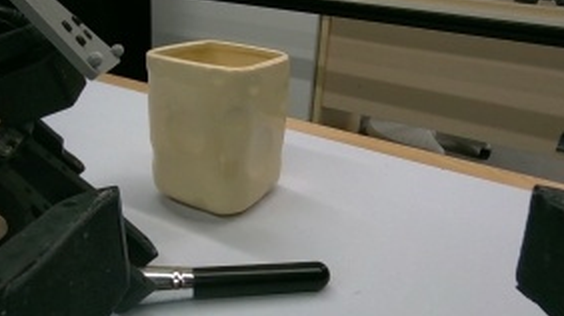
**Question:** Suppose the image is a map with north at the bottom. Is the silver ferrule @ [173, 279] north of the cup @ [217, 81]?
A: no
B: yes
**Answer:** B

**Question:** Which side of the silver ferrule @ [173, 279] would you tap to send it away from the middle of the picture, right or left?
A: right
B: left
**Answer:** A

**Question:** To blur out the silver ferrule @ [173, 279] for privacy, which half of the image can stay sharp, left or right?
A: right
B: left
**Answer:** A

